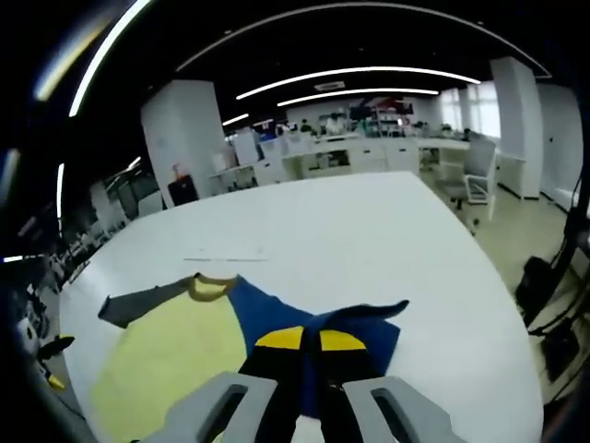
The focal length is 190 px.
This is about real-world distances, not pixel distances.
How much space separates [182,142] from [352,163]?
235.1cm

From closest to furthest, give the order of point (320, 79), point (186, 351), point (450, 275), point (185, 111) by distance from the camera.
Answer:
point (186, 351)
point (450, 275)
point (185, 111)
point (320, 79)

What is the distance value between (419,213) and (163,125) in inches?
131.28

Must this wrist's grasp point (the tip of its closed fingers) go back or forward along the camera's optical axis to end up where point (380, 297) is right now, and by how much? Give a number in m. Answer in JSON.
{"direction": "forward", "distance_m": 0.132}

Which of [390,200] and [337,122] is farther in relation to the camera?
[337,122]

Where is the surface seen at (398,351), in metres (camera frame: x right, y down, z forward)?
(0.108, 0.132, 0.181)

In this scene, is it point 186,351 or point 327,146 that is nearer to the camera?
point 186,351

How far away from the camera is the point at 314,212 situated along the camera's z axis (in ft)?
1.834

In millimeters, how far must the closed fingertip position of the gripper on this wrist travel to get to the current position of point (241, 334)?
173

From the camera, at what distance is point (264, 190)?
0.918 meters

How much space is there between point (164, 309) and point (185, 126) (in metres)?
2.923

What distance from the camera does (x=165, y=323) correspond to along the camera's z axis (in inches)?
10.60

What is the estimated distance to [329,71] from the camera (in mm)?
3295

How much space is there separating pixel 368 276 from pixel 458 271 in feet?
0.536

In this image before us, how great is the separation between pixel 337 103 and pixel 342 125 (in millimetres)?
985

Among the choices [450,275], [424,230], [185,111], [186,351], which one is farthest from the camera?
[185,111]

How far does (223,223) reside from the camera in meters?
0.643

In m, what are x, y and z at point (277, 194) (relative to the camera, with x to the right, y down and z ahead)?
(-0.114, -0.180, 0.799)

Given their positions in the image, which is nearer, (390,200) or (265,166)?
(390,200)

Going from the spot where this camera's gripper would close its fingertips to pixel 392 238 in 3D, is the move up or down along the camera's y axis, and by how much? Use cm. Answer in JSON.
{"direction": "up", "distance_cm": 5.3}

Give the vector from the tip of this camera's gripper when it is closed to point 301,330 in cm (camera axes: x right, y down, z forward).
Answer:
(-1.3, -0.3, -2.7)

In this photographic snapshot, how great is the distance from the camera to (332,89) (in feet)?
15.381

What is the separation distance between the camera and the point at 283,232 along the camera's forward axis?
49.5 centimetres

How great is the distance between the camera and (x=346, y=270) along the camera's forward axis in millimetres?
325

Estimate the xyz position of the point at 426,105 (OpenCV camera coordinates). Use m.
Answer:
(3.413, -3.722, 3.802)

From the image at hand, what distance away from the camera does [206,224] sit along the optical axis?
0.676 m

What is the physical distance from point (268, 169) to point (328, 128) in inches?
140.87
